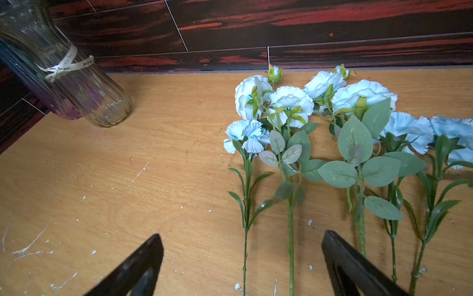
Seen from the camera, the pale blue bloom at (250, 128) lies at a depth of 0.247 meters.
To be level with the green stem at (414, 278), the gripper must still advance 0.033 meters.
The left/right gap between the gripper fingers and the pale blue bloom at (250, 128) measures 0.015 meters to the right.
You point straight at the green stem at (414, 278) after moving 0.176 meters to the right and 0.097 meters down.
